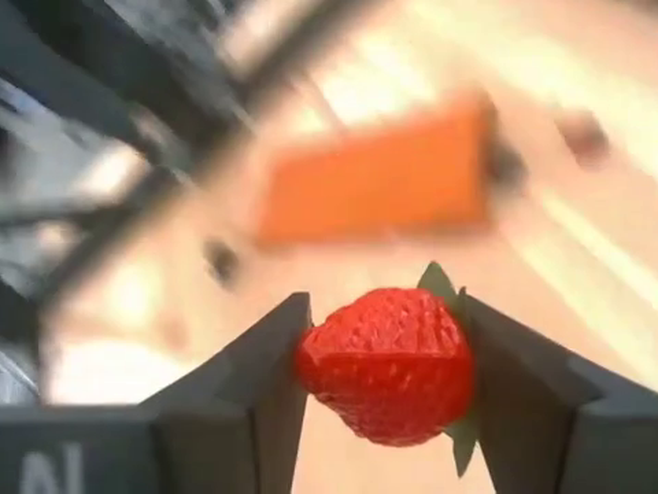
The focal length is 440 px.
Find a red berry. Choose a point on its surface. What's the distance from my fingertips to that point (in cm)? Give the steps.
Where the fingertips would meet: pixel (387, 320), depth ≈ 10.9 cm
Red berry: pixel (387, 357), depth ≈ 7.8 cm
Forward = object depth - fingertip depth = 7.8 - 10.9 = -3.1 cm
Right of the fingertips ≈ -0.3 cm
Down from the fingertips ≈ 0.1 cm
Distance = √(forward² + right² + down²) = √((-3.1)² + (-0.3)² + 0.1²) = 3.1 cm
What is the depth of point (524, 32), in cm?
37.3
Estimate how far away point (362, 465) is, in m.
0.30
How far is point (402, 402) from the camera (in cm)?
8.1
